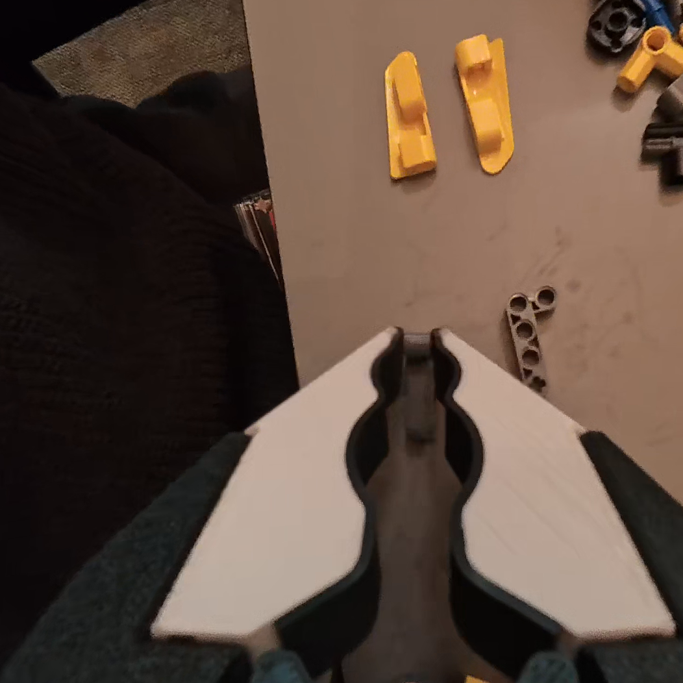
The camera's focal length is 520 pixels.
(1) For my depth test, please say which of point (x=249, y=379) and point (x=162, y=139) is the farther object.
Solution: Point (x=162, y=139)
(2) How far back from point (x=546, y=161) is point (x=67, y=462) along the optical axis? Give it in cm.
Solution: Around 3.8 cm
(3) Who is nearer to the camera, point (x=196, y=186) or the dark grey bent beam at (x=528, y=337)?
Solution: The dark grey bent beam at (x=528, y=337)
(4) Estimate depth: point (x=389, y=489). Give it in cm.
Solution: Around 16.1 cm
(5) Tell me how far it is between the dark grey bent beam at (x=528, y=337) and point (x=162, y=139). Give it in cm.
Solution: Around 26.1 cm
(6) Give me the depth of point (x=30, y=532). Give it in cm.
Solution: Around 18.4 cm
